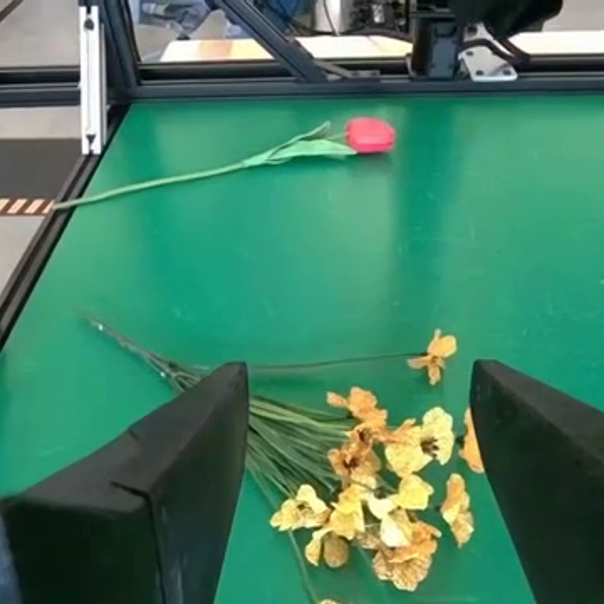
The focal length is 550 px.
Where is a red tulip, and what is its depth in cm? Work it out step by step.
Pixel: (368, 135)
Edge pixels: (346, 135), (395, 135)
Size in pixels = 395 - 346 = 49 px
Real size: about 4.8 cm
Depth = focal length * real size / size in pixels = 550 * 4.8 / 49 = 53.9 cm
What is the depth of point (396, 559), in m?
0.256
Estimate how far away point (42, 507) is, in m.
0.037
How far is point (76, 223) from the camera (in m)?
0.486
